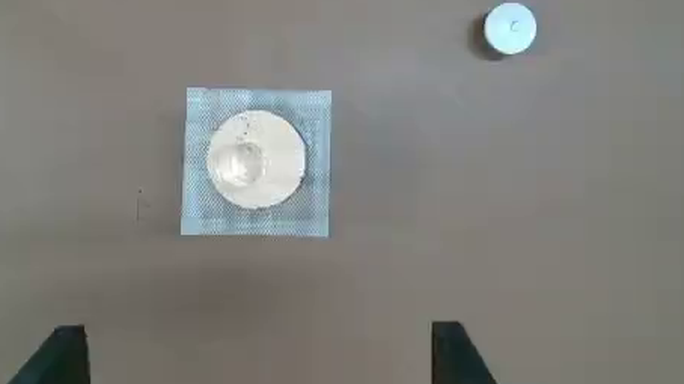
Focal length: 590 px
Right or left: which way to slide the gripper toward the pale round disc at column 256, row 151? Reply in plain English.
From the hand's current position, the pale round disc at column 256, row 151 is to the left.

What forward advance puts the fingertips level with the pale round disc at column 256, row 151? Measure in meters. Reply in plain English.
The forward offset of the pale round disc at column 256, row 151 from the gripper's fingertips along the tool axis is 0.337 meters.

